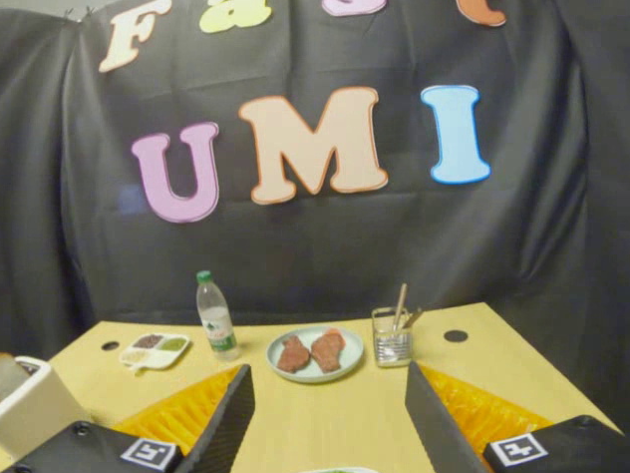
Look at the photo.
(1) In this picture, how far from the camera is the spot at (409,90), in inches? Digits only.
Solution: 30.8
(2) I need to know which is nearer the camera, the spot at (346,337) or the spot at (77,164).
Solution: spot at (346,337)
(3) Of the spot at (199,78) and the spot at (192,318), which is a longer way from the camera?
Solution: spot at (192,318)
